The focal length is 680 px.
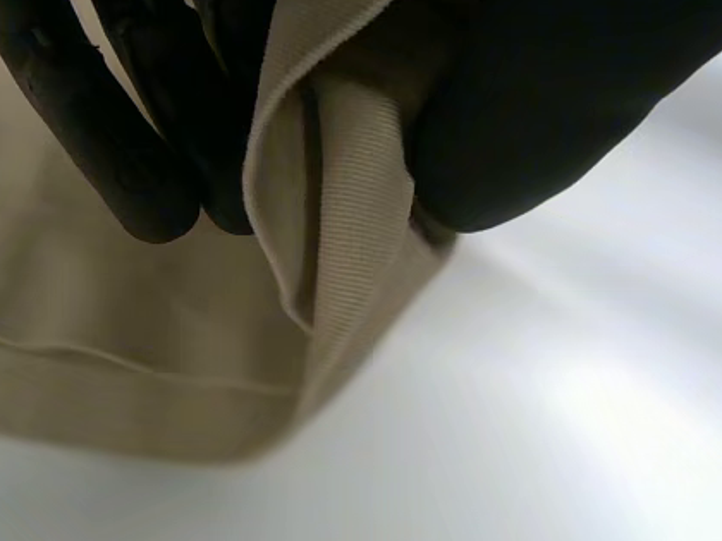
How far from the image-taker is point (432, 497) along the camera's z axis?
0.191 metres

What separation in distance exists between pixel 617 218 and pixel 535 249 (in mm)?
30

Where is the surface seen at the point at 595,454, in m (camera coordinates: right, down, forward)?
(0.066, 0.052, 0.198)

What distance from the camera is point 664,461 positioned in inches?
7.83

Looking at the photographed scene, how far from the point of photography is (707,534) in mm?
194

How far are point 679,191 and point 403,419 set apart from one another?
118mm

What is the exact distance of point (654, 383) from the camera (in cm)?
20.6

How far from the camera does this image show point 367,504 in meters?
0.190

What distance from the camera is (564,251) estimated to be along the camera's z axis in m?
0.216

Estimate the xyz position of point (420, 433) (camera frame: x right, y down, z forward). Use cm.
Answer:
(1.7, 4.7, 19.7)

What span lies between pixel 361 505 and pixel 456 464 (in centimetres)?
2.9

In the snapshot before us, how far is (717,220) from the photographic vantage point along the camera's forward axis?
222 millimetres

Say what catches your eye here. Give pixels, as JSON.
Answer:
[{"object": "tan cloth", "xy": [344, 151]}]

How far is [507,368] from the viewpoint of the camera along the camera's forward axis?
0.669 ft
